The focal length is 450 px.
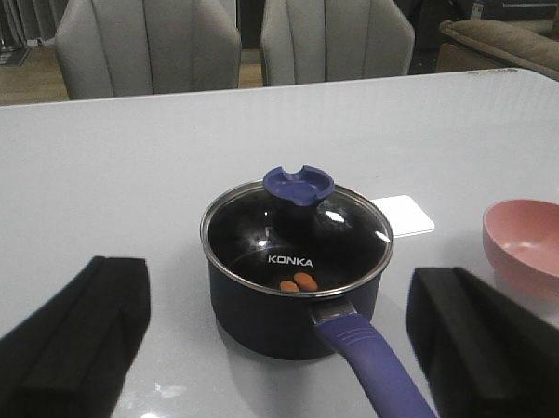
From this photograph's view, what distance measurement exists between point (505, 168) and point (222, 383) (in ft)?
1.761

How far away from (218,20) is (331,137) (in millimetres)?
668

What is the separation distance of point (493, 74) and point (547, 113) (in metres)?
0.224

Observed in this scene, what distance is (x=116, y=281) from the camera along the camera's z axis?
94 millimetres

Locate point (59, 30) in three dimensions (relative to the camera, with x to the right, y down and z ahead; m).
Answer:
(-0.546, -0.446, 1.124)

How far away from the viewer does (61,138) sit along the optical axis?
2.374ft

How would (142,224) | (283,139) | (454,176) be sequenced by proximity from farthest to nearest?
(283,139), (454,176), (142,224)

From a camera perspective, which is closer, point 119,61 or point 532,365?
point 532,365

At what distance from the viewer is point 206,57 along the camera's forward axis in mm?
1276

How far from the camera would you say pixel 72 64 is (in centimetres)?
114.6

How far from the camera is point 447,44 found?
183.3 centimetres

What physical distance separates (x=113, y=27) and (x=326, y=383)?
3.777ft

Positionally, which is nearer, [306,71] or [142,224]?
[142,224]

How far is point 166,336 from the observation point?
41.8 cm

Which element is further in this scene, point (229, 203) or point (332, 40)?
point (332, 40)

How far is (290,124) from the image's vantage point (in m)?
0.797

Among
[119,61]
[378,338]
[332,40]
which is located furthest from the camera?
[332,40]

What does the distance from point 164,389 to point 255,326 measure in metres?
0.087

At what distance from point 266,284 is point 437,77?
2.776ft

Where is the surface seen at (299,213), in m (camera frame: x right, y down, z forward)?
(0.017, 0.003, 0.382)

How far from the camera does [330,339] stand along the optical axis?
1.036 ft

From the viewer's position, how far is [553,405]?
70 millimetres

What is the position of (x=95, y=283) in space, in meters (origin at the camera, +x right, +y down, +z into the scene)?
(-0.037, 0.015, 0.093)
